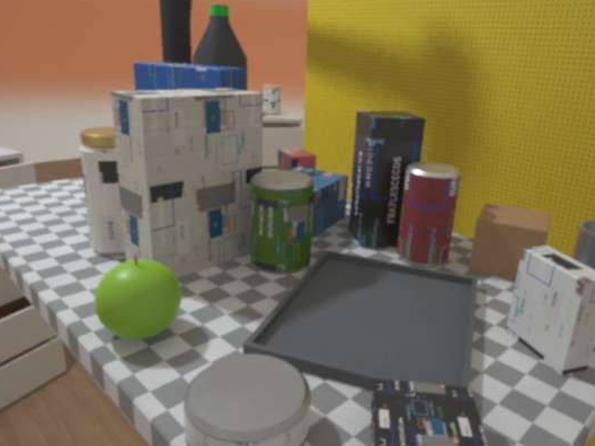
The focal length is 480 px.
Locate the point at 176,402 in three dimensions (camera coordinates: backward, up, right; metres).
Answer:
(-0.364, -0.134, -0.090)

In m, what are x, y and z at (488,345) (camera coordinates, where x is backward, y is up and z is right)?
(-0.442, -0.114, 0.179)

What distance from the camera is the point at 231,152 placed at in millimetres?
556

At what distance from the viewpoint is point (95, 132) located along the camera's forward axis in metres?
0.566

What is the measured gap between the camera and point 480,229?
57.3cm

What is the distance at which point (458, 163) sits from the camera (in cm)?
99.4

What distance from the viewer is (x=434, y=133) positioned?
101.9 centimetres

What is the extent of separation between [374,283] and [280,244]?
117 mm

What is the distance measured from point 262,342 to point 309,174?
0.363 meters

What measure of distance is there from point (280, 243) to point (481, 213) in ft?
0.841

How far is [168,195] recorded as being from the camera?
1.686ft

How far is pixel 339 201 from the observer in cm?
73.4

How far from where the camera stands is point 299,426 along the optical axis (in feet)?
1.011

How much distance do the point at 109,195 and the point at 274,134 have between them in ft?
4.342

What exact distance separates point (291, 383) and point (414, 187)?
1.050ft

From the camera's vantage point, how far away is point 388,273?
0.574m

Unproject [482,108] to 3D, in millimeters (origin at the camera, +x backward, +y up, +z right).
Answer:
(-929, 226, 366)

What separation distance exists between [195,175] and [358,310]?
0.750 ft
